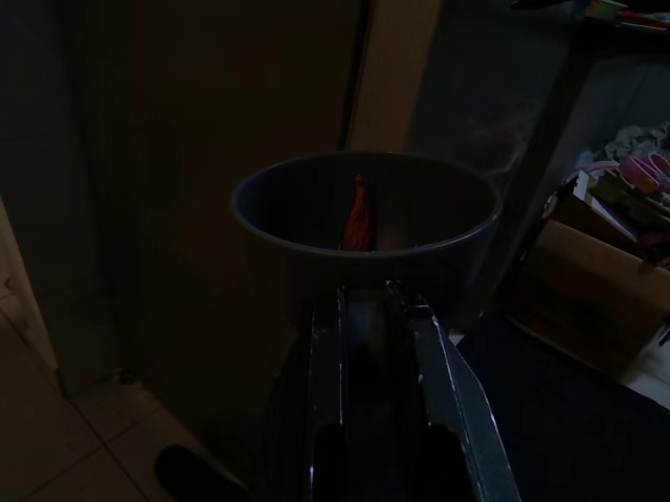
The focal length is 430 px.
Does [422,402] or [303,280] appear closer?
[422,402]

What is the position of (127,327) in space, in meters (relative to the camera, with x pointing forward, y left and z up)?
(0.836, 0.415, -0.156)

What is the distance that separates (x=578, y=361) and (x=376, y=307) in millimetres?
1249

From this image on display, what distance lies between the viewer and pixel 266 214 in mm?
156

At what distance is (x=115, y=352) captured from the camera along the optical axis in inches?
35.43

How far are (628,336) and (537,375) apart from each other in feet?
0.779

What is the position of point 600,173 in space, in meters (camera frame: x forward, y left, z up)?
(1.126, -0.699, 0.202)

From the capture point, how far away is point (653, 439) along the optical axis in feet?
3.102

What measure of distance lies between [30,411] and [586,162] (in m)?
1.602

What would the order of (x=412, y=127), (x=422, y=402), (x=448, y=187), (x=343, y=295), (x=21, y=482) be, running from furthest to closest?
1. (x=21, y=482)
2. (x=412, y=127)
3. (x=448, y=187)
4. (x=343, y=295)
5. (x=422, y=402)

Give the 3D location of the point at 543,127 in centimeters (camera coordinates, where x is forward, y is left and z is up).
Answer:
(87.0, -42.3, 25.0)

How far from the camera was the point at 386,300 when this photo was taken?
9.8 cm

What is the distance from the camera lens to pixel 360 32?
1.000 feet

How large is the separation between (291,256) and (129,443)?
869mm

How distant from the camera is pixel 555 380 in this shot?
1055 millimetres

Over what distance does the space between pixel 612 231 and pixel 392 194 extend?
1103 mm

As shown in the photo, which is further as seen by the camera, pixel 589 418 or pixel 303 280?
pixel 589 418

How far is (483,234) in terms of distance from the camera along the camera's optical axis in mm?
111

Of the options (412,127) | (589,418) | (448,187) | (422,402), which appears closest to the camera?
(422,402)

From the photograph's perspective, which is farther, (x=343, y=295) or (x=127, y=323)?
(x=127, y=323)

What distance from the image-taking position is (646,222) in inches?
40.90

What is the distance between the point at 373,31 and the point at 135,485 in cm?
81.1

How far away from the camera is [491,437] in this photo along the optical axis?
0.064m
